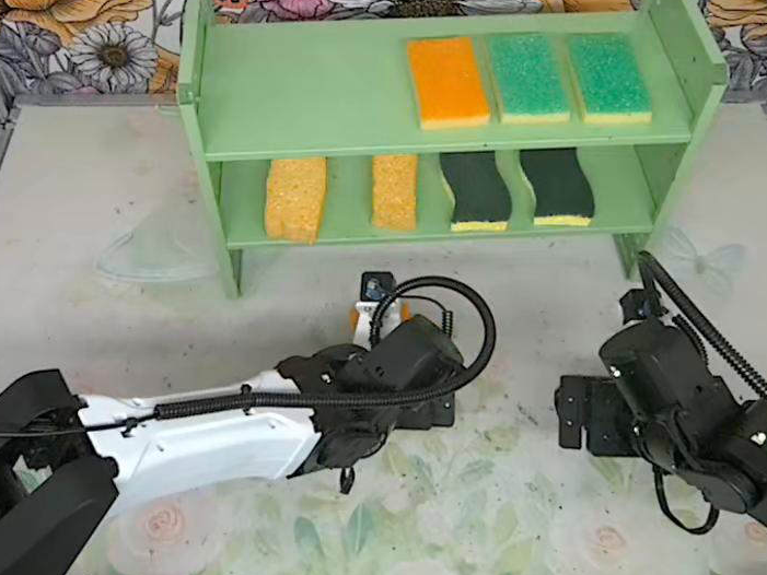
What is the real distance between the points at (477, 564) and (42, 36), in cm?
91.1
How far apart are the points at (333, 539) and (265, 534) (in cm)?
6.9
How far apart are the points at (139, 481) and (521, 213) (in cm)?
57.3
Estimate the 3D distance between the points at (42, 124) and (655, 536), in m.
0.977
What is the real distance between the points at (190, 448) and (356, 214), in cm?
45.4
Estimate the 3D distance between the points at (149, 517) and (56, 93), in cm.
69.8
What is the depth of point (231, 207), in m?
0.950
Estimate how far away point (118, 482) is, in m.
0.468
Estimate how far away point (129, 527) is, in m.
0.848
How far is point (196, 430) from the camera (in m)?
0.525
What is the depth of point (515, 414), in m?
0.925
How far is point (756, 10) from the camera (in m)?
1.179
